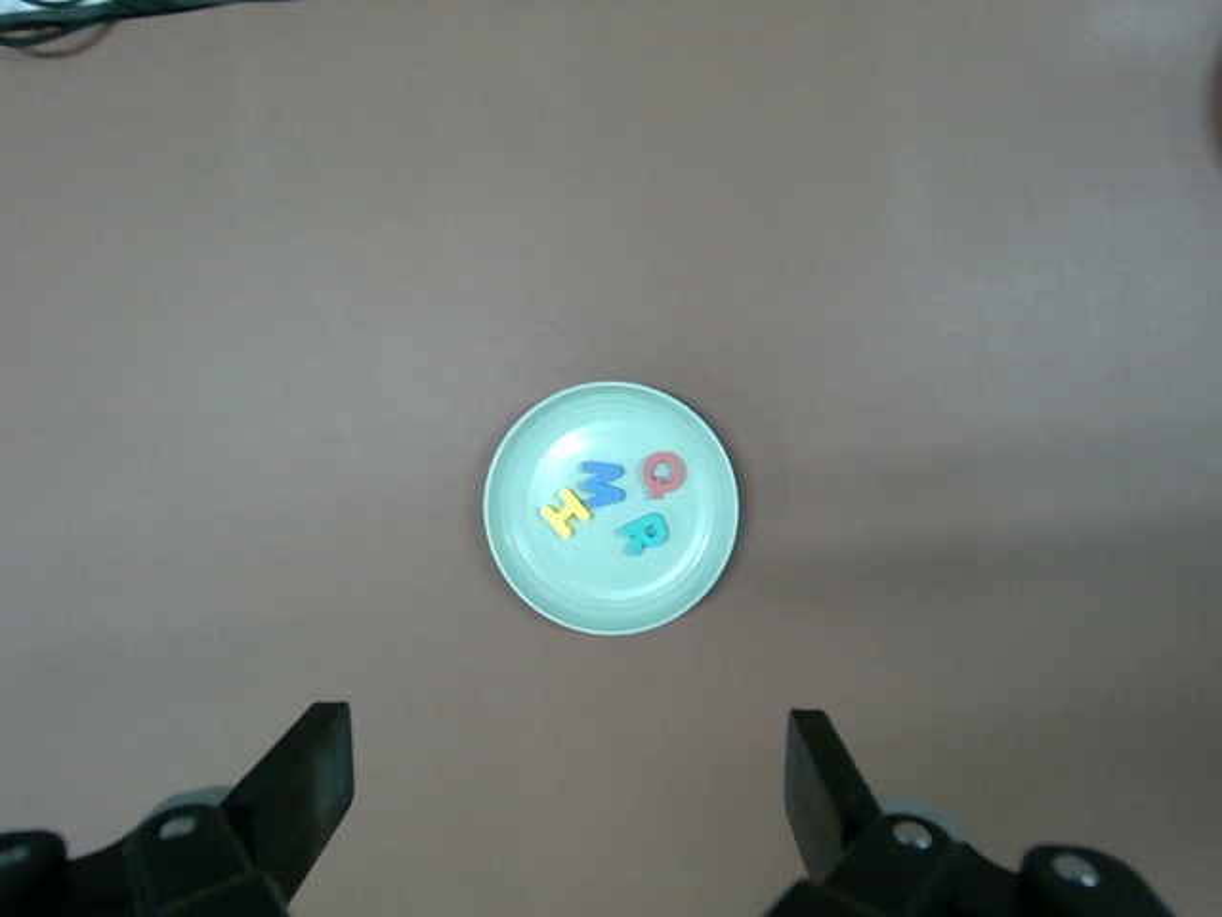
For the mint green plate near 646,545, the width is 0.200 m.
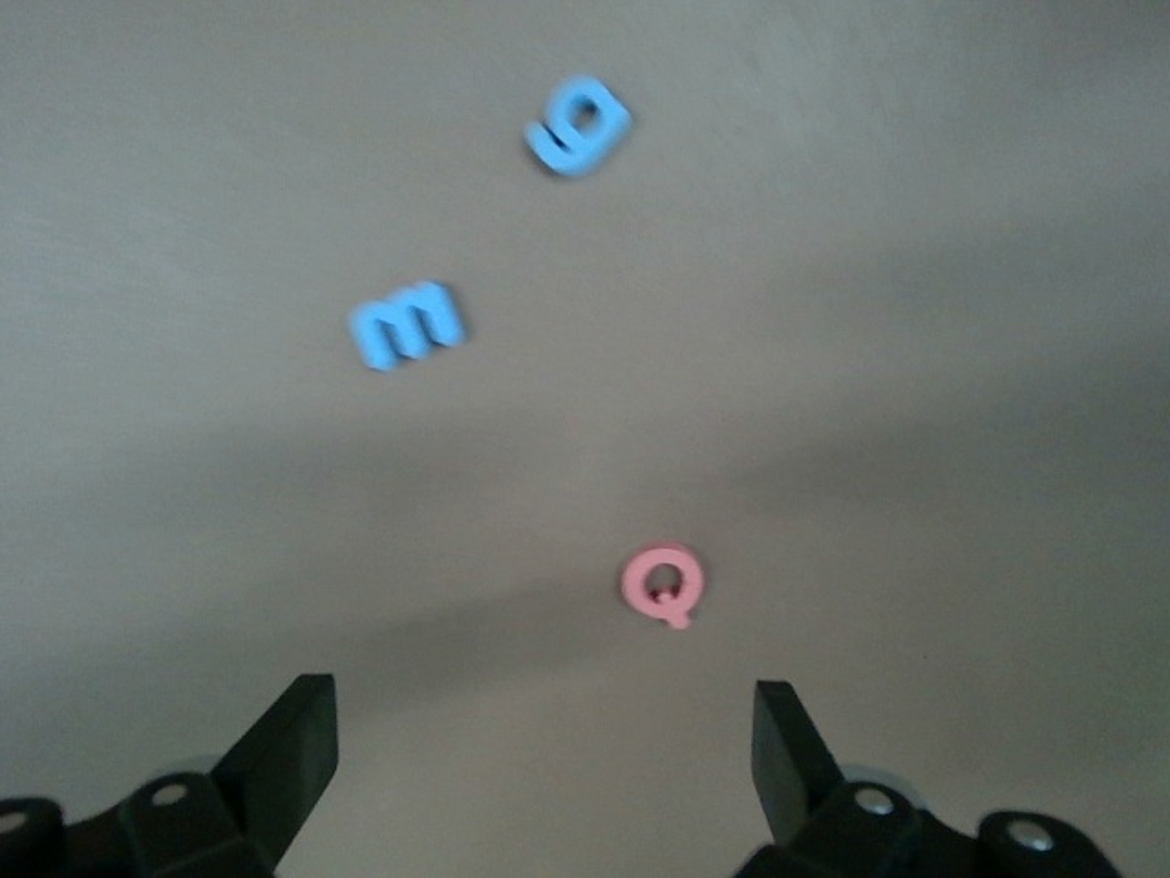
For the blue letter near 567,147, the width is 0.032 m.
